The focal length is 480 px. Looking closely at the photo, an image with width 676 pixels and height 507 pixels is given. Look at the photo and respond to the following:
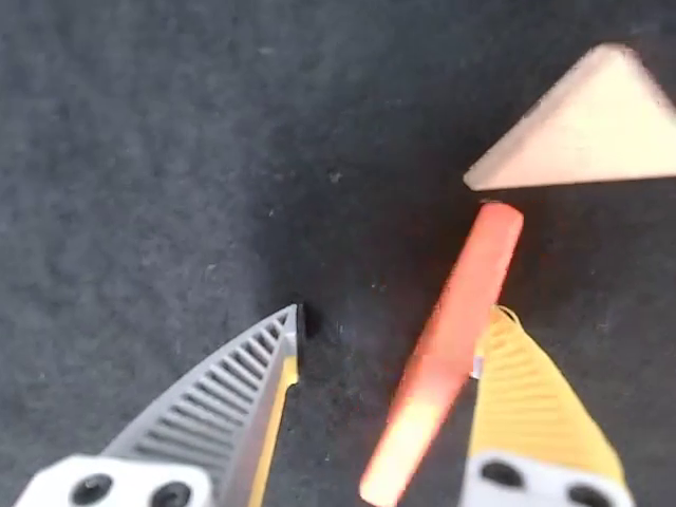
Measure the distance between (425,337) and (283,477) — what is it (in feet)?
0.224

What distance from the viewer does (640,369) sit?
0.127 metres

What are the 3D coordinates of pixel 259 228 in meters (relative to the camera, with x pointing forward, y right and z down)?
(0.103, -0.014, -0.004)

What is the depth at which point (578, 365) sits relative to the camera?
12.5cm

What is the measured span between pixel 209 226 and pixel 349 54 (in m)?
0.045

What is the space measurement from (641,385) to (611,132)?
3.12 inches

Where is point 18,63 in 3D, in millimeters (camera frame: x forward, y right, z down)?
(85, -54, -32)

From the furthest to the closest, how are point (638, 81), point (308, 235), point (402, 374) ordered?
point (402, 374)
point (308, 235)
point (638, 81)

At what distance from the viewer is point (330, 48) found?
86 mm

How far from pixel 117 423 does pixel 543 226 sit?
0.118 metres

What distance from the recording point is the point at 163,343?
0.117 metres

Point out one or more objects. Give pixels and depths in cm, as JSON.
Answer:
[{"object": "pale wooden triangle", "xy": [592, 127], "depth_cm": 8.7}]

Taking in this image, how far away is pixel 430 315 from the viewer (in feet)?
0.380

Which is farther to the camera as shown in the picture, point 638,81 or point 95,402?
point 95,402

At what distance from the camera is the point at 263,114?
0.299 ft

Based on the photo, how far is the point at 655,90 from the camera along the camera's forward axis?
0.084m

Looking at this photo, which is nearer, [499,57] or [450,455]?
[499,57]

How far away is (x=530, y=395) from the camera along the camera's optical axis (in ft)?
0.298
